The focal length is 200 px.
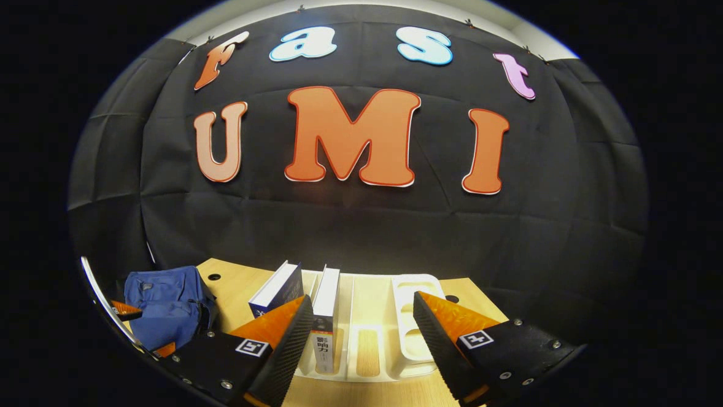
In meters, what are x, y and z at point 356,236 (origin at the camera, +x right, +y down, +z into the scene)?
(-0.015, 0.114, 0.594)

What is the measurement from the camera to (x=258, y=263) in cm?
64.8

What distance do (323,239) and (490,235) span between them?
1.899 ft

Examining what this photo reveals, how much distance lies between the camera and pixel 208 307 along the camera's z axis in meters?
0.30

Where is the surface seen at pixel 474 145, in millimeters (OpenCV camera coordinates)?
(342, -201, 507)

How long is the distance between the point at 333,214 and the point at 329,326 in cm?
39.2

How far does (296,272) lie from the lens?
1.099 ft

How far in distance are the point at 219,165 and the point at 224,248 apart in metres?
0.36

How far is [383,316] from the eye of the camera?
414 millimetres

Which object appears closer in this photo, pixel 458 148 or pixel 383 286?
pixel 383 286

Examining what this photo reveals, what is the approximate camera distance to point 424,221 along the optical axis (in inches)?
22.62

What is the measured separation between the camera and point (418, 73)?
1.550ft

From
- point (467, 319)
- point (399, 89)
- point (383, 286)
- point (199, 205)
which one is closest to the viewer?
point (467, 319)

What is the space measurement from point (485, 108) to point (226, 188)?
0.92 meters

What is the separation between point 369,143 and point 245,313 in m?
0.64

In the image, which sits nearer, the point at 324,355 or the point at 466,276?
the point at 324,355

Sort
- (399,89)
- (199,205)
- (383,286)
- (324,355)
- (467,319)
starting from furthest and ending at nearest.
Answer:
(199,205) > (399,89) > (383,286) > (324,355) > (467,319)

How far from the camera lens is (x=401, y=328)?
0.26m

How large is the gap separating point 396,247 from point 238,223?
0.55m

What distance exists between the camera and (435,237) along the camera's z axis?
1.935ft

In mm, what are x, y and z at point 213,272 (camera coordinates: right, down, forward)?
(-579, 301, 571)

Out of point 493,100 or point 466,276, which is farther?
point 466,276

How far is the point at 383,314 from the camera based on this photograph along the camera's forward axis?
0.41 metres
